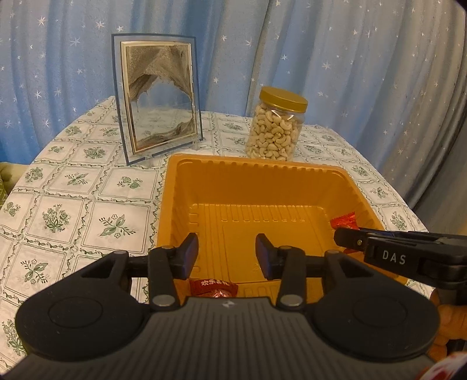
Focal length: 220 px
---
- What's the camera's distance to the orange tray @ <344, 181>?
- Around 11.9 inches.
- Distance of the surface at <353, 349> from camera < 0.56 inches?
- No.
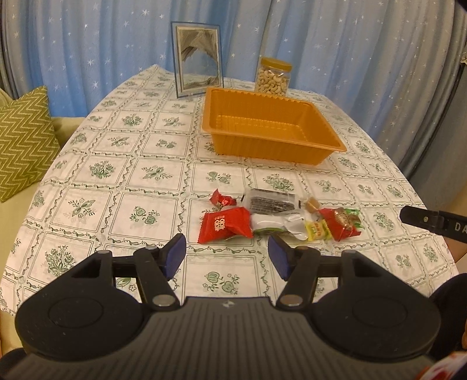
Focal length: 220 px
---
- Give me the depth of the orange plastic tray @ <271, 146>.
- Around 14.5 inches.
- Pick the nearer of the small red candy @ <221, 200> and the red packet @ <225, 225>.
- The red packet.
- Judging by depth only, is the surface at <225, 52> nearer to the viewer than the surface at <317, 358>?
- No.
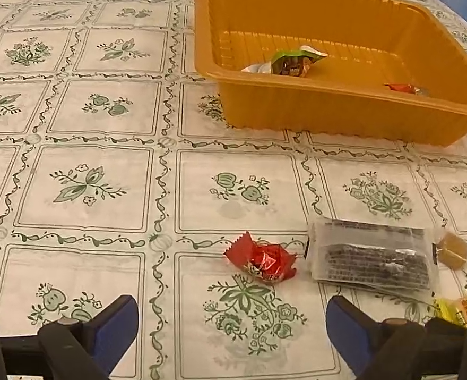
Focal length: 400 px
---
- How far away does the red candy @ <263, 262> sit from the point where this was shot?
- Around 8.0 inches.
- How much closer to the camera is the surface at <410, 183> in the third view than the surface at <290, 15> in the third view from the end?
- 7.8 inches.
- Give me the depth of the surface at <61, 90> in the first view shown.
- Around 20.4 inches.
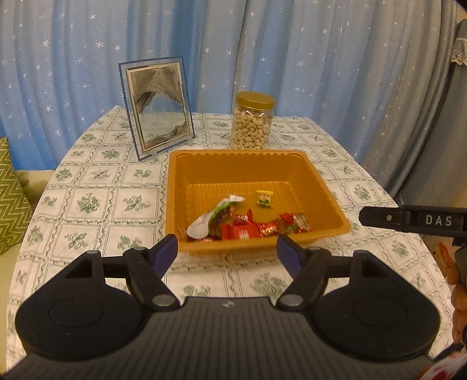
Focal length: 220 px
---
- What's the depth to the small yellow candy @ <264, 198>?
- Around 15.6 inches.
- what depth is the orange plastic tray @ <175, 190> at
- Around 12.6 inches.
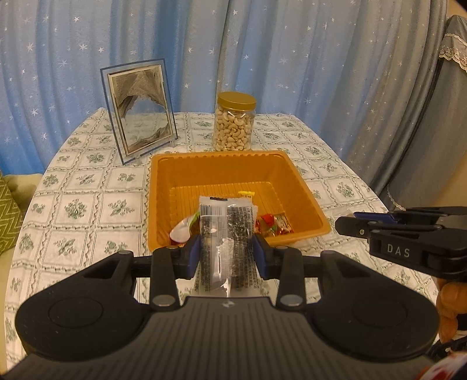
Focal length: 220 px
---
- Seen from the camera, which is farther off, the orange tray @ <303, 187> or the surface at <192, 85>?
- The surface at <192, 85>.
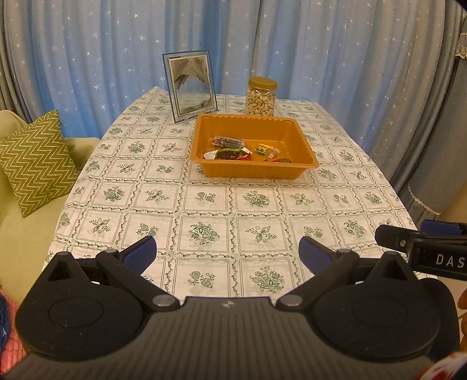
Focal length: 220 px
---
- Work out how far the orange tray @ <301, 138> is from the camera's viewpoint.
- Around 19.9 inches.
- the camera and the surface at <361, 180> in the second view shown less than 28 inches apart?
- Yes.
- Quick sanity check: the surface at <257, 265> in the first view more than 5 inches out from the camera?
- Yes.
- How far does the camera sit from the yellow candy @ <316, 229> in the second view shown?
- Around 10.9 inches.
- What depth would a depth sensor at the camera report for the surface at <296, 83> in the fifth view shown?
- Around 29.8 inches.
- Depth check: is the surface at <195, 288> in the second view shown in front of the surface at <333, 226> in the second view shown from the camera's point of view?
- Yes.
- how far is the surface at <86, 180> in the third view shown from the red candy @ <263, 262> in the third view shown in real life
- Around 5.0 inches.
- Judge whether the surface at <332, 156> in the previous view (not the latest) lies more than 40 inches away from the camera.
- No.
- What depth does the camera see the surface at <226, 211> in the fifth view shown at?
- Around 6.2 inches.
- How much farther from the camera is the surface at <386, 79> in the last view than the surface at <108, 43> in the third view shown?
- 18.1 inches.
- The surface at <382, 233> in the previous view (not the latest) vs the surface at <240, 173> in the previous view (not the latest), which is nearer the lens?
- The surface at <382, 233> in the previous view (not the latest).
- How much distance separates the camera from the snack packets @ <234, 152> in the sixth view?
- Around 19.7 inches.
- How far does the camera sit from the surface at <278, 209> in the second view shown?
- Around 11.3 inches.
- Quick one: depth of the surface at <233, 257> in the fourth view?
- Around 12.3 inches.
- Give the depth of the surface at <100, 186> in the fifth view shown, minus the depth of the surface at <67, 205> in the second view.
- 5.6 inches.
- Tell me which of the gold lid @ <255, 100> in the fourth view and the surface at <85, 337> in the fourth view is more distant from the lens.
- The gold lid @ <255, 100> in the fourth view.
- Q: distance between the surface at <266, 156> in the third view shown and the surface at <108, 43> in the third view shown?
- Around 8.2 inches.
